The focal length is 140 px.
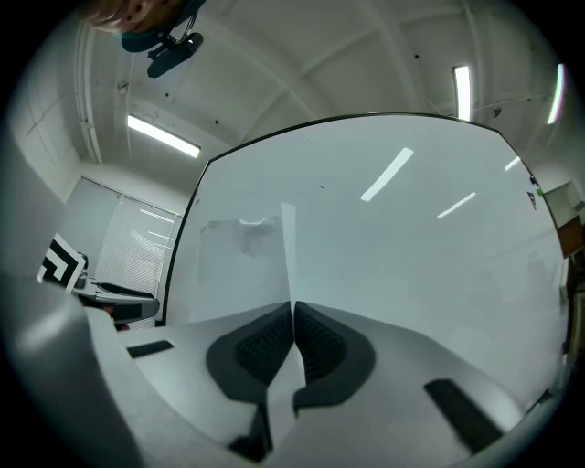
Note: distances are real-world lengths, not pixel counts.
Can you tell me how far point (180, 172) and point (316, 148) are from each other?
3.610m

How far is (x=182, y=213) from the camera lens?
2.419 metres

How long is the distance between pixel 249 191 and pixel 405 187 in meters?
0.316

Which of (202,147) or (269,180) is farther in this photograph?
(202,147)

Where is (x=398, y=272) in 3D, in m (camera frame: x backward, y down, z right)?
(-0.153, 0.051, 0.137)

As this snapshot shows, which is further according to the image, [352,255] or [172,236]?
[172,236]

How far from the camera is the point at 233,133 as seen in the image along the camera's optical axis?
2.285 meters

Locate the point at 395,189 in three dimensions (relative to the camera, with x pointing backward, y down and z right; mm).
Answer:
(-196, -74, 170)

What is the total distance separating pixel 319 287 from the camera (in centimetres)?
18.3

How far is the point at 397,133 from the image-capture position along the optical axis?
9.41 inches

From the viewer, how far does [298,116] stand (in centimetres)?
203.3

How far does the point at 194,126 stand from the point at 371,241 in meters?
3.254

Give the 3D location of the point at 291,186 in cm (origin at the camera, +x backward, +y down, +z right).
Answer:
(-27.2, -9.8, -0.6)

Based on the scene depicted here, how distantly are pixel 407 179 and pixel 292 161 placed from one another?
0.797 feet

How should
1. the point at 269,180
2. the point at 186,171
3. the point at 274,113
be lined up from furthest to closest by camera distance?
the point at 186,171 > the point at 274,113 > the point at 269,180

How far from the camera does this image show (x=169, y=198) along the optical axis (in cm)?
224.4

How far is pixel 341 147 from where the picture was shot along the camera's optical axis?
27.2cm

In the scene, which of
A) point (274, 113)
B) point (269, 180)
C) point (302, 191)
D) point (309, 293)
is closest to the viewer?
point (309, 293)

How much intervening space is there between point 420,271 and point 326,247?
0.451 feet

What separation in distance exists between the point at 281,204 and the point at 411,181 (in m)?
0.244

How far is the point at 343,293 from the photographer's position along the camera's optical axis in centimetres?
16.9

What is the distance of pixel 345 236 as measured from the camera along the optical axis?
197mm

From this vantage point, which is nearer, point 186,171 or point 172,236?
point 172,236
